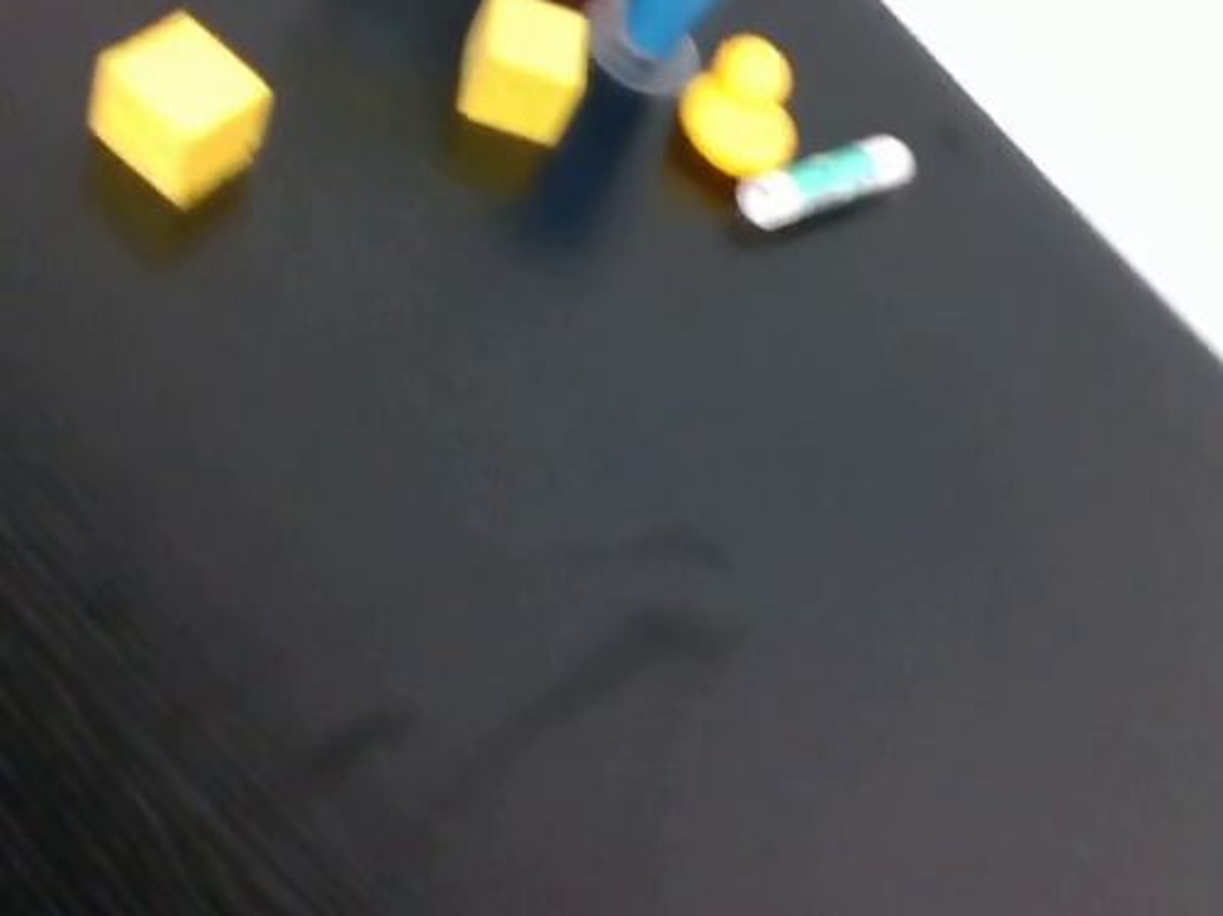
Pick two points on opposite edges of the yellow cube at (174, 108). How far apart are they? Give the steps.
Real size ~ 5.0 cm
Edge pixels: (126, 164), (228, 49)
Size in the image = sqrt((228 - 126)**2 + (164 - 49)**2) = 154 px
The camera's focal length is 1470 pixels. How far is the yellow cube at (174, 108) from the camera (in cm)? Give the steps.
Depth = focal length * real size / size in the image = 1470 * 5.0 / 154 = 47.7 cm
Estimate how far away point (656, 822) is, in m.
0.461
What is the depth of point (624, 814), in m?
0.457
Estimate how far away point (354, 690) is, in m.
0.437
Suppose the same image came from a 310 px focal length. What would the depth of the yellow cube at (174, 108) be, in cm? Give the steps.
Depth = focal length * real size / size in the image = 310 * 5.0 / 154 = 10.1 cm
